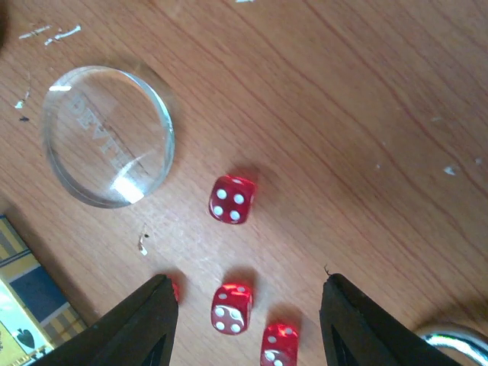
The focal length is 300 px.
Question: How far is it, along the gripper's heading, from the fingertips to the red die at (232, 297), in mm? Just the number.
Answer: 23

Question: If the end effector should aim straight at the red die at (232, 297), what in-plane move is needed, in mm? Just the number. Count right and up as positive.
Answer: [-6, -29]

